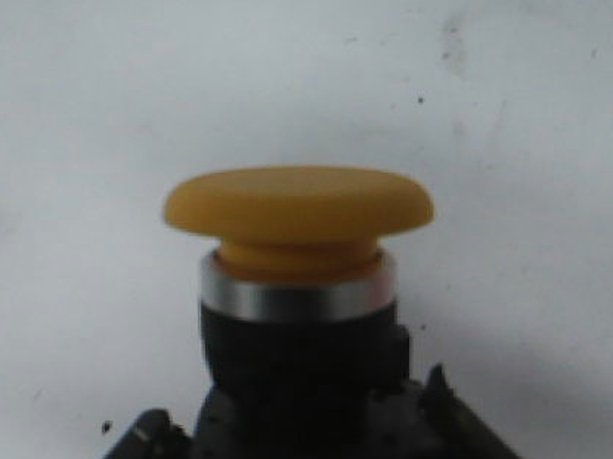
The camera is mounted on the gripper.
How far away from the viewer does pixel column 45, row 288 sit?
207 mm.
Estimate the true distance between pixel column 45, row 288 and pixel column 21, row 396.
33 mm.
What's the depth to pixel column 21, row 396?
208 mm.
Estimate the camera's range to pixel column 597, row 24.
202 mm.
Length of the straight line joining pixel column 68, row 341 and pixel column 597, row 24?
171 mm.
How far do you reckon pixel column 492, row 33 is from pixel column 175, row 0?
87 mm.
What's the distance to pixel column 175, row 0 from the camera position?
202 mm.
